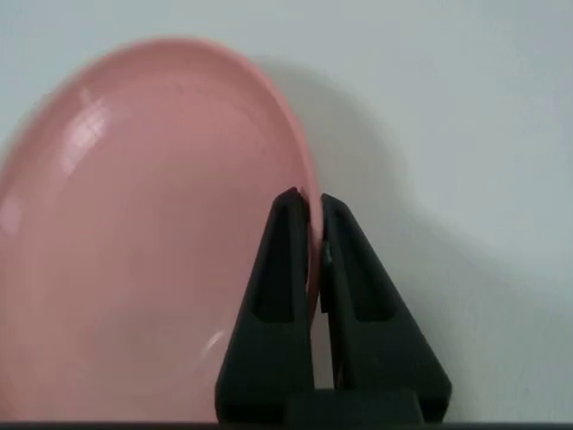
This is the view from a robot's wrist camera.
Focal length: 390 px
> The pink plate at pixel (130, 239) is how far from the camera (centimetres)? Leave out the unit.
16.6
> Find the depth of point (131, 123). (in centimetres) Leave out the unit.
17.1
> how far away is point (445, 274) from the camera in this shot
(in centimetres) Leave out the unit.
12.5
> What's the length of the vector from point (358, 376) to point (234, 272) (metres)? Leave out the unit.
0.083
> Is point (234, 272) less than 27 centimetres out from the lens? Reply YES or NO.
YES
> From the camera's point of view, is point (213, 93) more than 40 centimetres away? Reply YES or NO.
NO
